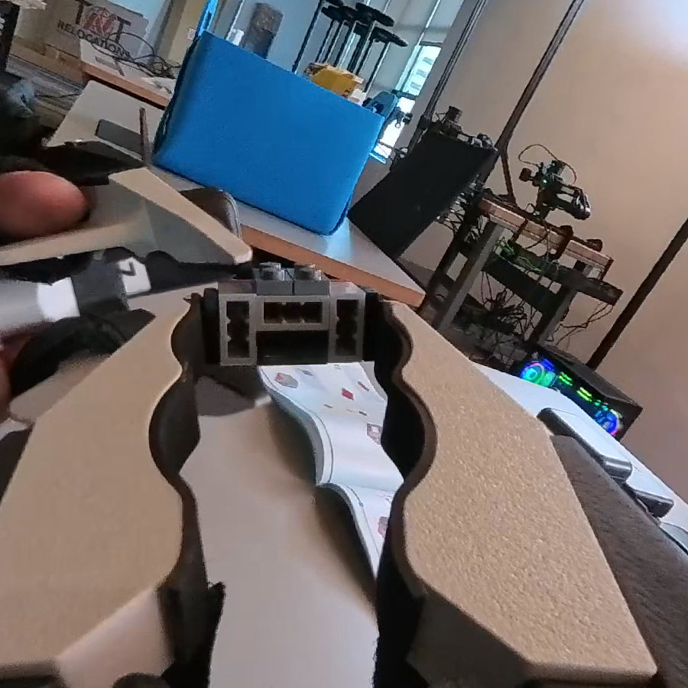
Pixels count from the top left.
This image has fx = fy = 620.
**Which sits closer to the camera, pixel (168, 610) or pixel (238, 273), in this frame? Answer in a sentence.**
In the depth comparison of pixel (168, 610) and pixel (238, 273), the closer one is pixel (168, 610).

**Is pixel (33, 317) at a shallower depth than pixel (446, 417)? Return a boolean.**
false

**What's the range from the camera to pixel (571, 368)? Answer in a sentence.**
Pixel (571, 368) has a depth from the camera of 267.0 cm.

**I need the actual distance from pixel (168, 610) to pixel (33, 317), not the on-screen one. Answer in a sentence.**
The distance separating pixel (168, 610) and pixel (33, 317) is roughly 16.3 cm.

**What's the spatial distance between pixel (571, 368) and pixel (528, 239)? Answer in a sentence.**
The direct distance between pixel (571, 368) and pixel (528, 239) works out to 65.7 cm.

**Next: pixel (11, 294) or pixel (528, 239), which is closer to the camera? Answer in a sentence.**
Looking at pixel (11, 294) and pixel (528, 239), what sits nearer the lens is pixel (11, 294).

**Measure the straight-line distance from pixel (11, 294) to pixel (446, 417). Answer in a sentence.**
Measured in 3D, the distance from pixel (11, 294) to pixel (446, 417) is 16.1 cm.

